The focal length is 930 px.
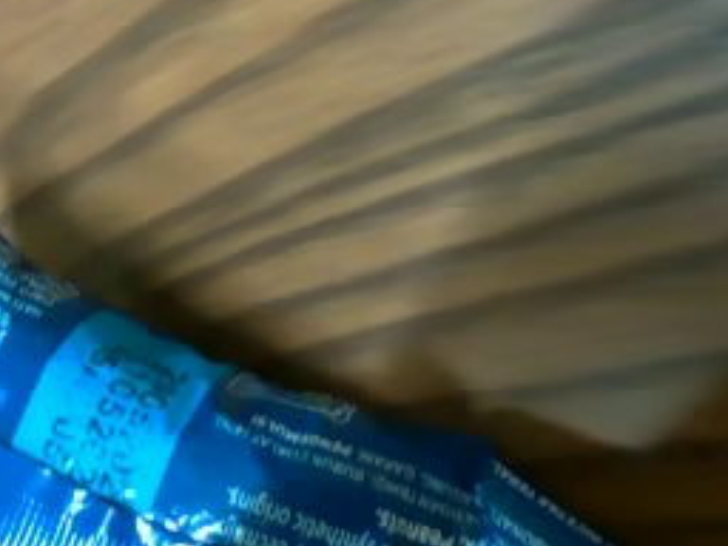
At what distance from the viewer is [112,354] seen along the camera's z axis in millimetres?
102

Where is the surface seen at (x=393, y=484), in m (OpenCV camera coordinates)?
(0.003, 0.022, 0.094)

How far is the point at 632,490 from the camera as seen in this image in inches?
3.68

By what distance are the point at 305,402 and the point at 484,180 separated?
1.24 inches

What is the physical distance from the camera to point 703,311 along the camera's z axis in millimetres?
84

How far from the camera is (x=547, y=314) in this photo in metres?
0.09

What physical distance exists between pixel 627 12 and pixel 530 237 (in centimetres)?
2.2

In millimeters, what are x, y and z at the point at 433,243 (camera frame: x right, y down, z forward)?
(7, -3, 98)

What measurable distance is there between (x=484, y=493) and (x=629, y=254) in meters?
0.03

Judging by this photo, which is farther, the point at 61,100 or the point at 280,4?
the point at 61,100

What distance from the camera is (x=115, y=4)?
0.365ft

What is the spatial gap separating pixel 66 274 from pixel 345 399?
49 mm

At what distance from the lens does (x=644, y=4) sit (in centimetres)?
8.0

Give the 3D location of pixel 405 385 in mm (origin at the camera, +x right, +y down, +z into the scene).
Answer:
(5, 13, 105)

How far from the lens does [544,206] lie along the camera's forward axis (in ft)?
0.29

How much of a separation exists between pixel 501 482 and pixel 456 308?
1.9cm

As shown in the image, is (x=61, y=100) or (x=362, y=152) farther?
(x=61, y=100)

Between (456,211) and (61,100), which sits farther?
(61,100)

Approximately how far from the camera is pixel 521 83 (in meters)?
0.09

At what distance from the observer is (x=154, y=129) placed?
11.4cm
